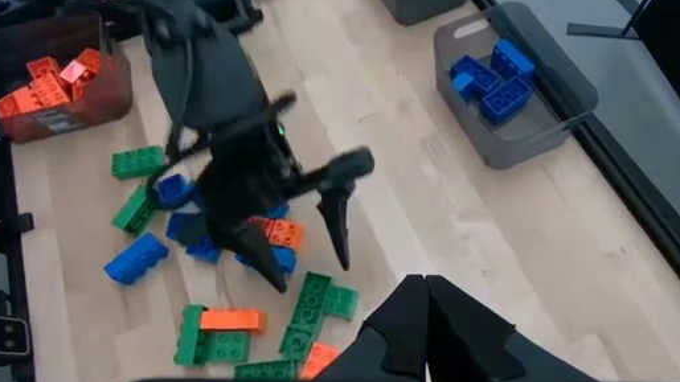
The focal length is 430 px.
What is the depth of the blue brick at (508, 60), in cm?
60.4
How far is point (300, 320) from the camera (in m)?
0.482
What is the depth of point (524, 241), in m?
0.521
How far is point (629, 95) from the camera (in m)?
1.580
